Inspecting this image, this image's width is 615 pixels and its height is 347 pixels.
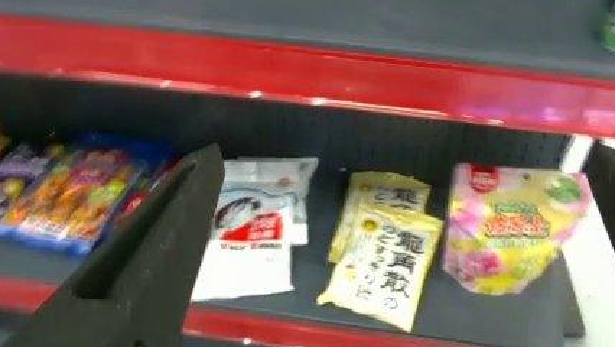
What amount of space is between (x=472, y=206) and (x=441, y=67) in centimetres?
29.3

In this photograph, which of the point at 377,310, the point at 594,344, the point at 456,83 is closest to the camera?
the point at 456,83

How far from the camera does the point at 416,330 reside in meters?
0.61

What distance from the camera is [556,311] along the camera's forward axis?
0.63 m

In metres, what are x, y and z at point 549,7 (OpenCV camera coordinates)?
(0.195, -0.134, 0.362)

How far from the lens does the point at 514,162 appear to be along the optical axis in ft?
2.40

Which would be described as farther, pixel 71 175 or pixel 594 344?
pixel 594 344

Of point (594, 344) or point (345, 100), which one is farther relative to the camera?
point (594, 344)

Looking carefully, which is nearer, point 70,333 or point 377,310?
point 70,333

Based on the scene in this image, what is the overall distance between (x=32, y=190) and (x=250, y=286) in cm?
39.0

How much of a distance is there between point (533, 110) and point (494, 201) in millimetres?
263

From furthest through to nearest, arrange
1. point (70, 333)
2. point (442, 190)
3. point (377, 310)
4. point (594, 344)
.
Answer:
point (594, 344)
point (442, 190)
point (377, 310)
point (70, 333)

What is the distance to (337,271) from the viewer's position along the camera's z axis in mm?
649

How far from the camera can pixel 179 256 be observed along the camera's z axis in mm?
103

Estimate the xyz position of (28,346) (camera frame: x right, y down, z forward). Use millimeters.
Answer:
(-40, 25, 75)

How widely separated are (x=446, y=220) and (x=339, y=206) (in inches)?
6.74

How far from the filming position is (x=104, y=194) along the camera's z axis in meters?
0.77

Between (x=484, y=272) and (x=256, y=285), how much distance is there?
0.31m

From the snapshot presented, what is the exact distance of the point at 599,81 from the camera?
0.961ft

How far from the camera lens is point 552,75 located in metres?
0.30

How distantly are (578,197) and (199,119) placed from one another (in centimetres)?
58.6

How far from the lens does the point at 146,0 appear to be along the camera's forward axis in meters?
0.38

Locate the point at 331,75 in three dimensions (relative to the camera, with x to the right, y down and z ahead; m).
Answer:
(0.017, -0.066, 0.324)
